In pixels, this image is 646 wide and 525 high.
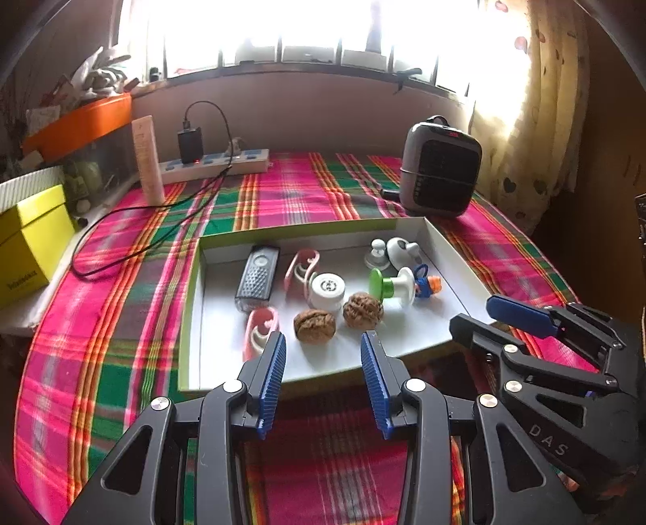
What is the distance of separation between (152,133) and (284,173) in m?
0.239

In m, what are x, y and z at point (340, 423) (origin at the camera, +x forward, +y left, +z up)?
(0.138, -0.012, -0.095)

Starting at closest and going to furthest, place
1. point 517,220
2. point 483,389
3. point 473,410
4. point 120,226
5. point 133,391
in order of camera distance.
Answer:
point 473,410 < point 133,391 < point 483,389 < point 120,226 < point 517,220

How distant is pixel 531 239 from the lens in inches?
28.53

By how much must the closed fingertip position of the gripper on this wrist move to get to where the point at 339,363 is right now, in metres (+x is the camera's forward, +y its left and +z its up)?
(0.038, -0.012, -0.028)

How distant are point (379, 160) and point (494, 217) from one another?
0.279m

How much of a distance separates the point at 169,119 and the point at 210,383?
580mm

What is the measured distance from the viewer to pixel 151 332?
0.170 metres

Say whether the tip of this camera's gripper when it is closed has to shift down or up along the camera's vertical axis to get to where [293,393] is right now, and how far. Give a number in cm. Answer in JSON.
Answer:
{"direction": "down", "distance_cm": 3.7}

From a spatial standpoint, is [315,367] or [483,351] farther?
[315,367]

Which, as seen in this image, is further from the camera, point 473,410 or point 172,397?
point 172,397

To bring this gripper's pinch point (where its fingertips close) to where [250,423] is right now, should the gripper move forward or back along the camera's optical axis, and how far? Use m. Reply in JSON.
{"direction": "back", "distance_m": 0.065}

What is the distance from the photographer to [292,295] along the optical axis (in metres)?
0.210

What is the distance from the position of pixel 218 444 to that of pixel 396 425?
0.171ft

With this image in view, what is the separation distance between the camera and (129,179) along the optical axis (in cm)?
41.3

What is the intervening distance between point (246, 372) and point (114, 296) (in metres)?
0.214

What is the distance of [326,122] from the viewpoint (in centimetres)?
51.2

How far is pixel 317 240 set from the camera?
0.243m

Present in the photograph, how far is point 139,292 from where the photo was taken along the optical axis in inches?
7.79

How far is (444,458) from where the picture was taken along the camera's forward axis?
0.044 m

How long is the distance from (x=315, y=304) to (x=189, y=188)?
32.5 cm

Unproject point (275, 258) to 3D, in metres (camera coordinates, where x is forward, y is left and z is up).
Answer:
(0.211, 0.041, 0.014)

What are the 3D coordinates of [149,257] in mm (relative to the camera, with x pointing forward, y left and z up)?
(234, 197, 20)

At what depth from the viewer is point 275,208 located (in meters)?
0.312

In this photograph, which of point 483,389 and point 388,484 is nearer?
point 388,484

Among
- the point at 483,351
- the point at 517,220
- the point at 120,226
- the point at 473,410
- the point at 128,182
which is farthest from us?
the point at 517,220

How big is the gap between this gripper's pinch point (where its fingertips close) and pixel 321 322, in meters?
0.035
